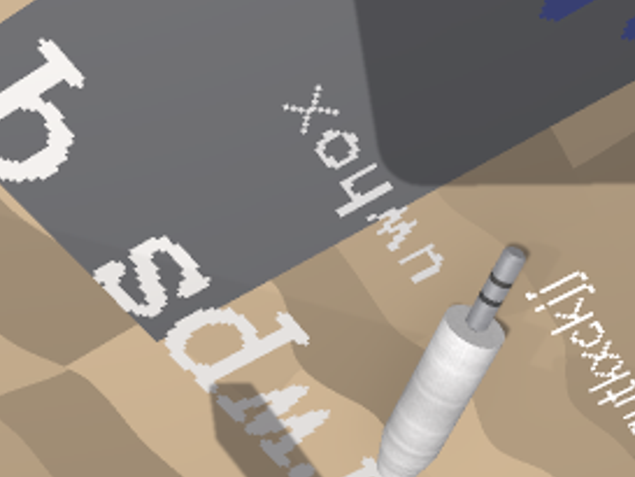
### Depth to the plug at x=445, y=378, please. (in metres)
I'd say 0.170 m.

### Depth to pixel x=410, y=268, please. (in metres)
I'd say 0.169 m.

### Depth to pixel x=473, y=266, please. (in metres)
I'd say 0.169 m.

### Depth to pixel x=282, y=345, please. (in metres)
I'd say 0.176 m.

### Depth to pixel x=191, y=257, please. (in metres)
I'd say 0.166 m.

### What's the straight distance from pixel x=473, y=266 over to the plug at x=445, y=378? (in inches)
Just about 0.7 in.

